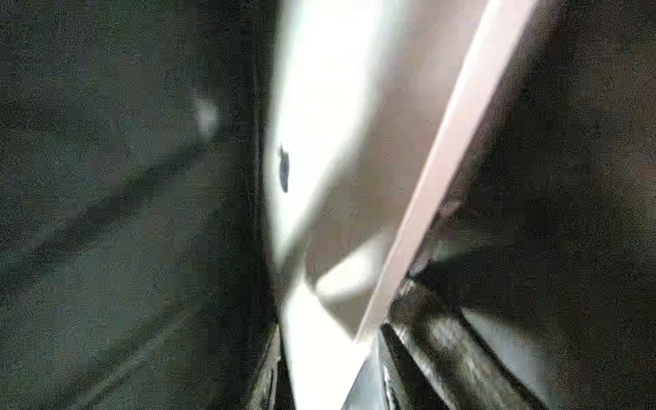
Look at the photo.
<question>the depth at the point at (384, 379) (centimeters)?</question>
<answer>About 8.4 centimeters.</answer>
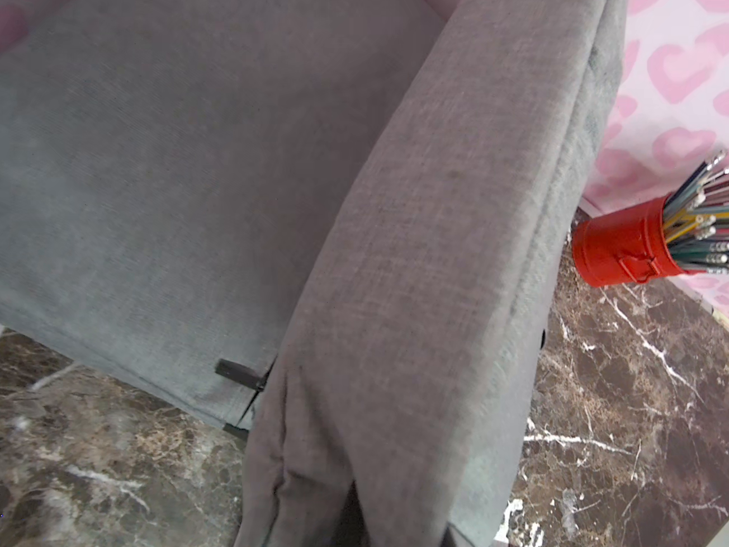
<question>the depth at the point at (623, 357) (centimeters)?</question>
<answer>About 51.6 centimeters.</answer>
